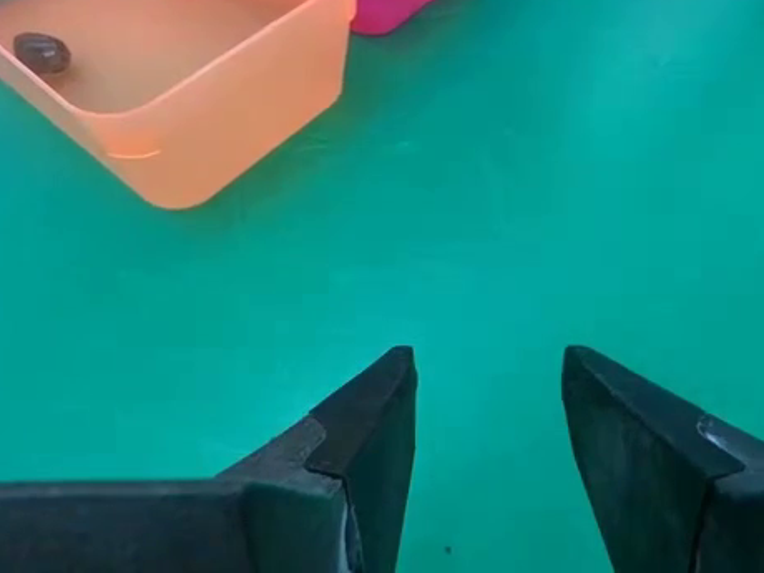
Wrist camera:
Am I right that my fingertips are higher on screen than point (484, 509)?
Yes.

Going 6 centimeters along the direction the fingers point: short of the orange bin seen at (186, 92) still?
Yes.

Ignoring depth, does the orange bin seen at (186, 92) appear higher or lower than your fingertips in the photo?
Higher.

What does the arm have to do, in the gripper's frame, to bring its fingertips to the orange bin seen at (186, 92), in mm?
96 to the left; 53 up; 93 forward

